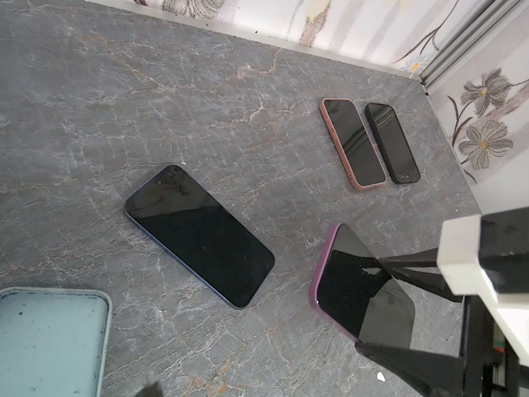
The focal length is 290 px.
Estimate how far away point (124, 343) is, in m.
0.238
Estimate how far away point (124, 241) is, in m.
0.264
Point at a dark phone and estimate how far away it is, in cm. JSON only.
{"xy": [391, 143], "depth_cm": 51.7}
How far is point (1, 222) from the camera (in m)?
0.225
